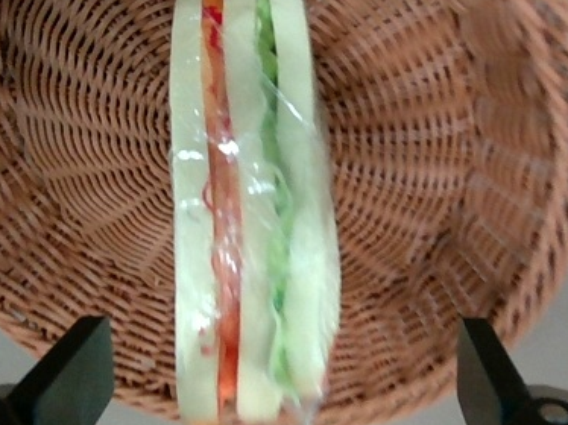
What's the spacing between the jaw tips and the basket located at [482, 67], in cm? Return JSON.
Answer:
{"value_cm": 12.7}
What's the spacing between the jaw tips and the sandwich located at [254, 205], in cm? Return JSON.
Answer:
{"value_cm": 4.4}
